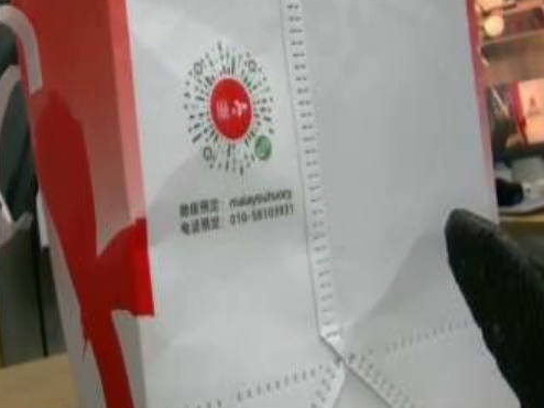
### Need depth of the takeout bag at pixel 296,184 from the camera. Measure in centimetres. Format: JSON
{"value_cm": 26.8}

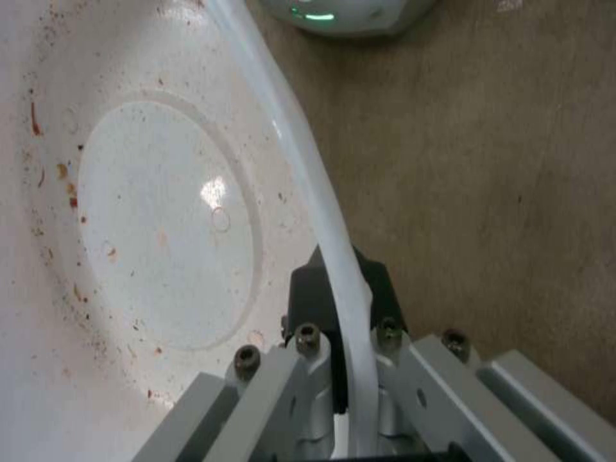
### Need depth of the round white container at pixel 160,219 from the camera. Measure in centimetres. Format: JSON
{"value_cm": 16.1}

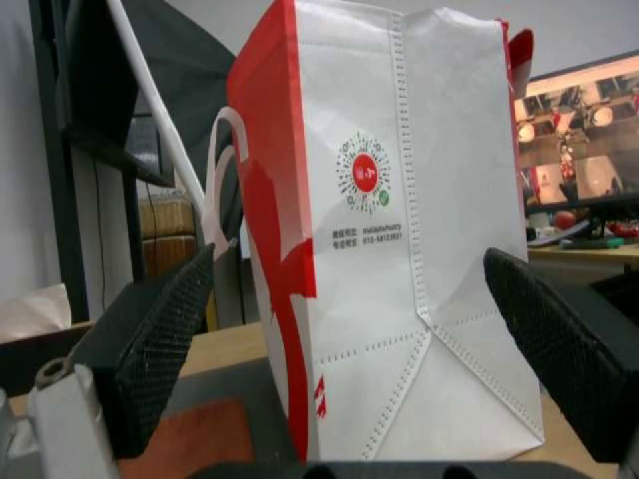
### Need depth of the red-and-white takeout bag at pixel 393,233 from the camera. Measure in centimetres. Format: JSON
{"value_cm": 25.5}

